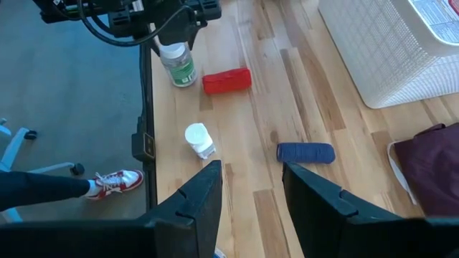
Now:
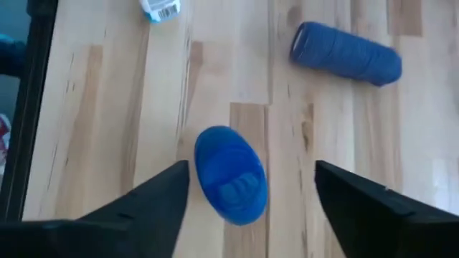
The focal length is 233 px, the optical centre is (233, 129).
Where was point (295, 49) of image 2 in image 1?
[278, 155]
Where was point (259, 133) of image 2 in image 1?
[271, 205]
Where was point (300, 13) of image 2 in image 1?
[277, 133]
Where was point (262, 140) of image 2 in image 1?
[274, 209]
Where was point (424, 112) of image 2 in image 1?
[359, 170]
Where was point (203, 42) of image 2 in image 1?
[230, 163]
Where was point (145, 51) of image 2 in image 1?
hidden
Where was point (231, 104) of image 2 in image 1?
[253, 193]
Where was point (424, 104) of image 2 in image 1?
[358, 165]
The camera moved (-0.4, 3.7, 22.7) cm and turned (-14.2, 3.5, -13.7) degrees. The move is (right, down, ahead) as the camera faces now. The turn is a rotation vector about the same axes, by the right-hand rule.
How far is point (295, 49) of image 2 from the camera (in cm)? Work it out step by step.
In image 1: (278, 155)
Lens distortion: small
Without the rotation = (278, 155) rotated by (14.2, -3.5, 13.7) degrees = (263, 106)
Disparity in y = 106 - 49 = 57 px
Pixels from centre = 106 - 129 = -23 px
Depth = (focal length × move down - pixels from centre × move ahead) / disparity = (233 × 3.7 - (-23) × 22.7) / 57 = (862.1 - (-522.1)) / 57 = 1384.2 / 57 = 24.3 cm
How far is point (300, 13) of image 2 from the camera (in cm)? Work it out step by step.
In image 1: (277, 133)
Lens distortion: small
Without the rotation = (277, 133) rotated by (14.2, -3.5, 13.7) degrees = (268, 84)
Disparity in y = 84 - 13 = 71 px
Pixels from centre = 84 - 129 = -45 px
Depth = (focal length × move down - pixels from centre × move ahead) / disparity = (233 × 3.7 - (-45) × 22.7) / 71 = (862.1 - (-1021.5)) / 71 = 1883.6 / 71 = 26.5 cm
